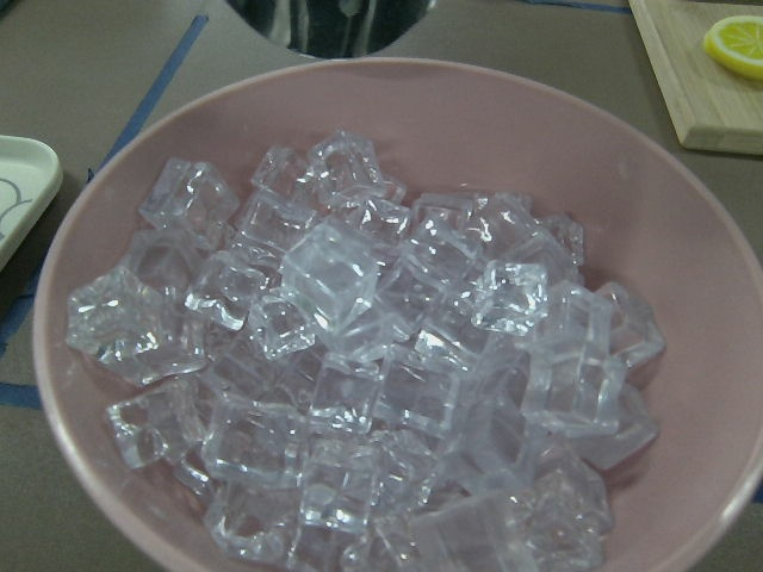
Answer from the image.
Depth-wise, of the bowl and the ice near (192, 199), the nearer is the ice.
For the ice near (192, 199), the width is 2.7 centimetres.
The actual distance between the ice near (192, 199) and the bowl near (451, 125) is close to 10.9 centimetres.
